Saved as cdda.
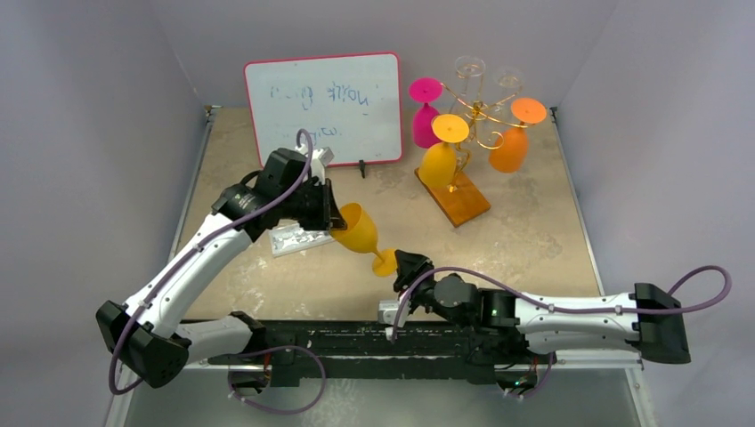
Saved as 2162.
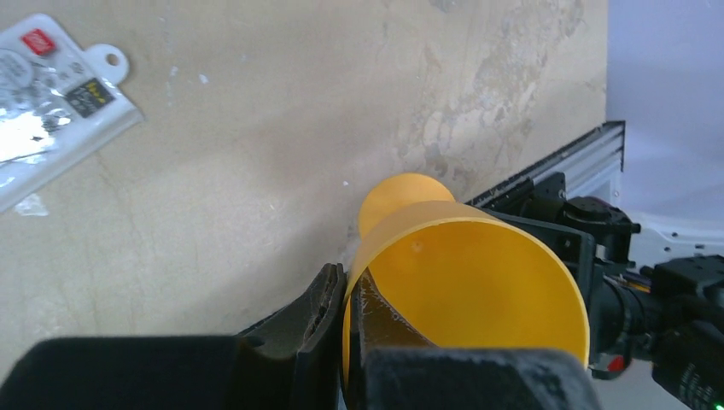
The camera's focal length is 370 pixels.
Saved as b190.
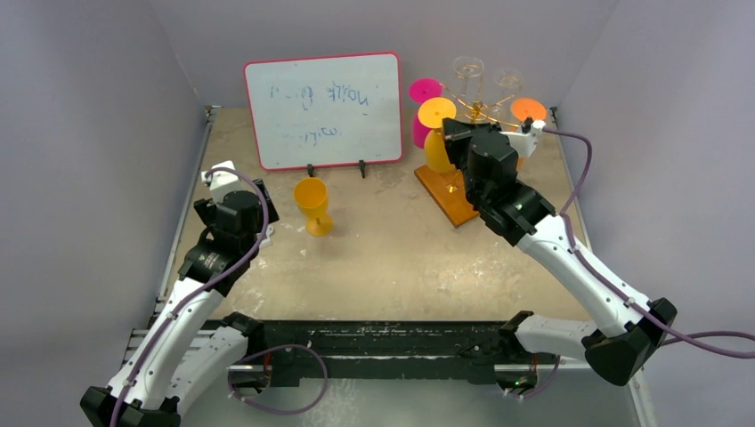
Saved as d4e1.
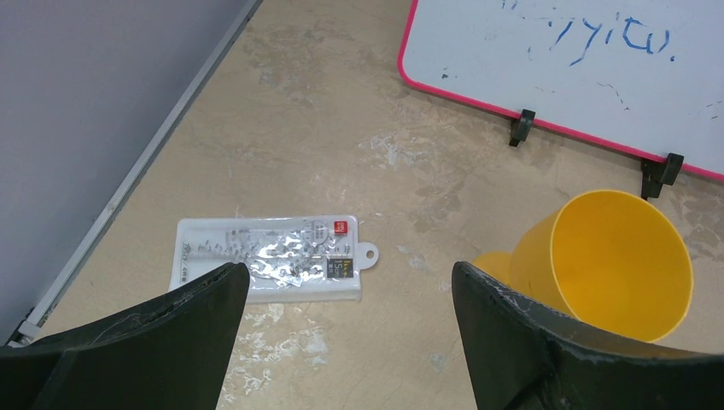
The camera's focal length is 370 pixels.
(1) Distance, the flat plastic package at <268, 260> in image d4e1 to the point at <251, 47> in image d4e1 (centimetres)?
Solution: 25.4
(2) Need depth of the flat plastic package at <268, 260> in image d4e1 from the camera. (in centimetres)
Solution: 34.9
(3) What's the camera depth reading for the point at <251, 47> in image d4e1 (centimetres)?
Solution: 42.7
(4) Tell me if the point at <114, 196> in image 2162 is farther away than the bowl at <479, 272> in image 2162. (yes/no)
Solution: yes
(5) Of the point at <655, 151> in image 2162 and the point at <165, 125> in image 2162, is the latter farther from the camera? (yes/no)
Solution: no
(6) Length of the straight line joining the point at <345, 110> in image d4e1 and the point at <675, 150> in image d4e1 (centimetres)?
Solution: 34.1
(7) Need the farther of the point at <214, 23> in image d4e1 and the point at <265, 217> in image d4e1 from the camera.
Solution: point at <214, 23> in image d4e1
